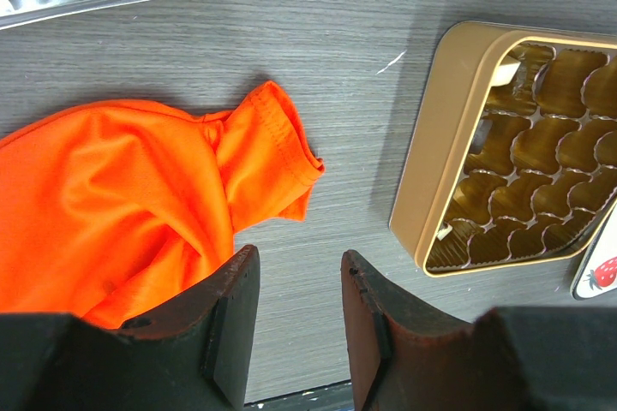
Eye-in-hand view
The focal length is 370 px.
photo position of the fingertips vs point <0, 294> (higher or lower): higher
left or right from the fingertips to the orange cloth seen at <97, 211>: left
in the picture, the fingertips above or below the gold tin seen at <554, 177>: below
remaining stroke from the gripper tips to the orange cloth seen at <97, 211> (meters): 0.06
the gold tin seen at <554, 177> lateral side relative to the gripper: right
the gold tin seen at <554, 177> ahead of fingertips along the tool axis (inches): 4
